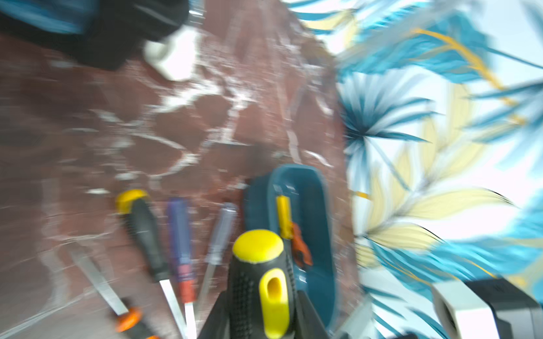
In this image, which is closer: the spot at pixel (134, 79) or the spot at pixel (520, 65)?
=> spot at pixel (134, 79)
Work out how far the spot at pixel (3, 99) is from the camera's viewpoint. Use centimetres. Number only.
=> 15.4
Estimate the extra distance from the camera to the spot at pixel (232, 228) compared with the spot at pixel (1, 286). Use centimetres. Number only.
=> 16.5
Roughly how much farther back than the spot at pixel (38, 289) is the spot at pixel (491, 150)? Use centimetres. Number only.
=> 39.4
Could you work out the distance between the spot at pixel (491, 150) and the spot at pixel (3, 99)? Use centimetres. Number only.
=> 81.8
